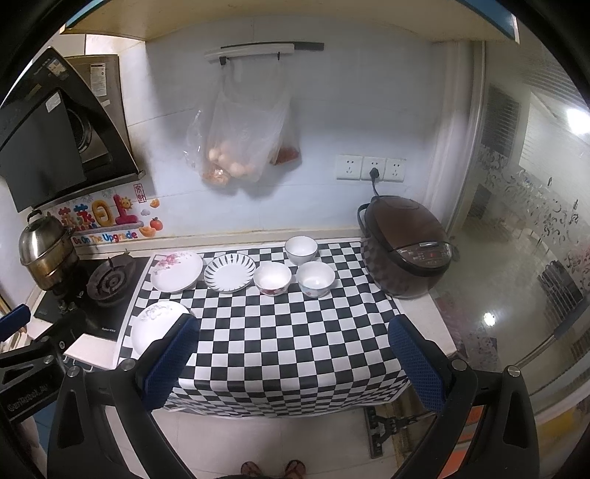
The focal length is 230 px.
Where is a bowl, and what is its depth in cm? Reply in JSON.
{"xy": [316, 276], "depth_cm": 67.4}
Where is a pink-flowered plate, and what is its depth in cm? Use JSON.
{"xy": [175, 273], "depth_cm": 73.3}
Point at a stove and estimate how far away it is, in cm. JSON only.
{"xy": [105, 311], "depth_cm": 56.5}
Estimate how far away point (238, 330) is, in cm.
57.1
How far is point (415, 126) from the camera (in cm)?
60.3
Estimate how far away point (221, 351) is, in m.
0.52
